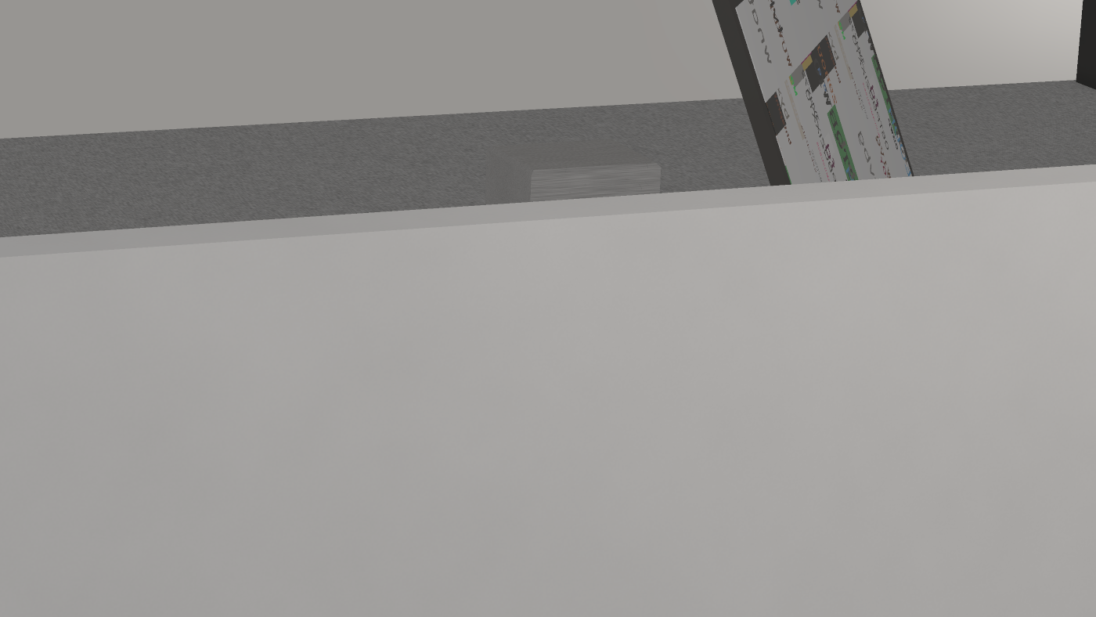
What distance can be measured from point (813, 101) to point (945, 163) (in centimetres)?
454.1

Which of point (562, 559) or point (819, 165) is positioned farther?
point (819, 165)

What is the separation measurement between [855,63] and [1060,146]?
4.625m

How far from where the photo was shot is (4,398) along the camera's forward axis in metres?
0.864

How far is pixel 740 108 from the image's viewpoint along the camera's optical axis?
6.610m

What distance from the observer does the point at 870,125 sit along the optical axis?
6.028 ft

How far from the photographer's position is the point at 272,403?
896mm

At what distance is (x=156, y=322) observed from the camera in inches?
34.49

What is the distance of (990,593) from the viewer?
1013 mm

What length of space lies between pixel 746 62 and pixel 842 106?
19.3cm

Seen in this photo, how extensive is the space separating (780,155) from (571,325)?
701mm

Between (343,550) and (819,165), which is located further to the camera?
(819,165)

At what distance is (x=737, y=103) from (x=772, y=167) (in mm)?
5063

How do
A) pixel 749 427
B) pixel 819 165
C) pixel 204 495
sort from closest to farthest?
pixel 204 495
pixel 749 427
pixel 819 165

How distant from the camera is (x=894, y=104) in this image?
670.7 centimetres

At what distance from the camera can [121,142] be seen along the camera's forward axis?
6103 millimetres

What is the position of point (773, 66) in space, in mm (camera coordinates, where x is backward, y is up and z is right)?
(-1646, 123, 115)

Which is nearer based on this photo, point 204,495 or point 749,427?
point 204,495

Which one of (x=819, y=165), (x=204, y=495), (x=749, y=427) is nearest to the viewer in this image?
(x=204, y=495)

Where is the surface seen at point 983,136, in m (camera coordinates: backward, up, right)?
(-6.448, 0.342, 0.868)

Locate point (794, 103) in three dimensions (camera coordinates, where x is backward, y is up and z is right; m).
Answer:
(-1.672, 0.106, 0.128)

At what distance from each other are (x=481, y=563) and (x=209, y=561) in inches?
3.26

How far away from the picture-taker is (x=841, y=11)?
1.842 meters
